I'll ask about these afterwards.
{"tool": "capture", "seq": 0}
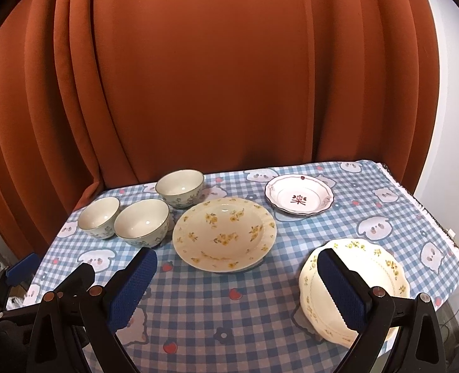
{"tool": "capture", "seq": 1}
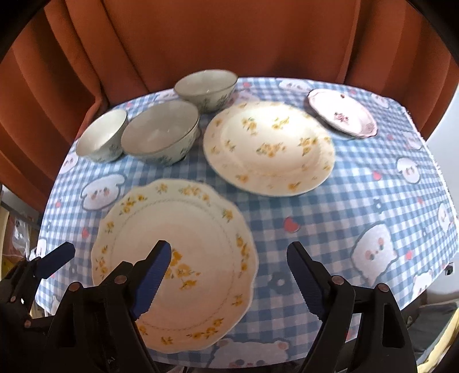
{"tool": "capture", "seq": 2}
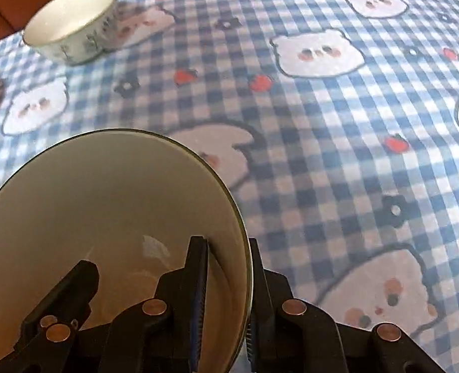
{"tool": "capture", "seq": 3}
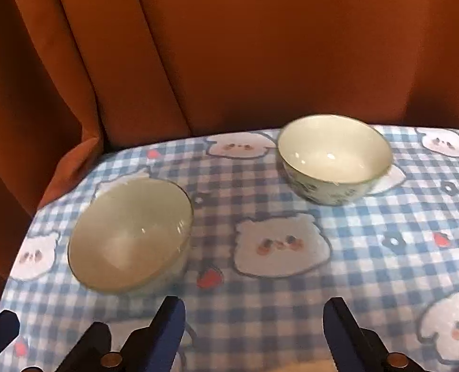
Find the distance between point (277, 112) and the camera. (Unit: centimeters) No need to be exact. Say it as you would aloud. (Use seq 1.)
twenty-nine centimetres
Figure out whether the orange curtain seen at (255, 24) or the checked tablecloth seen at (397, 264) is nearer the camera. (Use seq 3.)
the checked tablecloth
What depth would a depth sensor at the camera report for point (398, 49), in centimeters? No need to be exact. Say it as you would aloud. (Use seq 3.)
thirty-two centimetres
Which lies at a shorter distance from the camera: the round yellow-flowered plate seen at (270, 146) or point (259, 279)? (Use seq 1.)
point (259, 279)
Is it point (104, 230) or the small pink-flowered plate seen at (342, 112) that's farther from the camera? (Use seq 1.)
the small pink-flowered plate seen at (342, 112)
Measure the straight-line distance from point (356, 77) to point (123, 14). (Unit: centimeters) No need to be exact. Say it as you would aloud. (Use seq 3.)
thirty-two centimetres
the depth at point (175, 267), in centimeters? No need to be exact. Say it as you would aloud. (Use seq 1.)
nineteen centimetres
